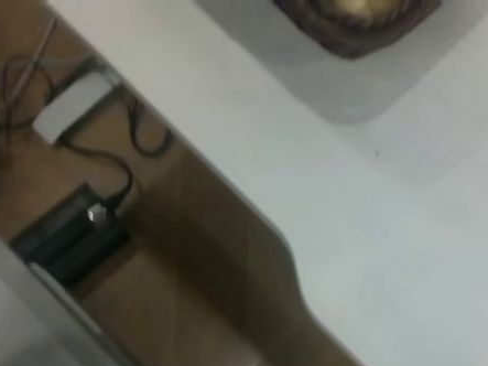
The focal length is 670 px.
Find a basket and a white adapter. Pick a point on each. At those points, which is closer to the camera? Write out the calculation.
Basket: pixel (334, 41), depth: about 38.6 cm
White adapter: pixel (73, 101), depth: about 139.6 cm
Depths: 38.6 < 139.6
Closer: basket
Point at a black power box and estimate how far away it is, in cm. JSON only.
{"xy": [73, 232], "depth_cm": 131.0}
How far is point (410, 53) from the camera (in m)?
0.470
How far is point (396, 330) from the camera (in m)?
0.431
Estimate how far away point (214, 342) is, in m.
1.310
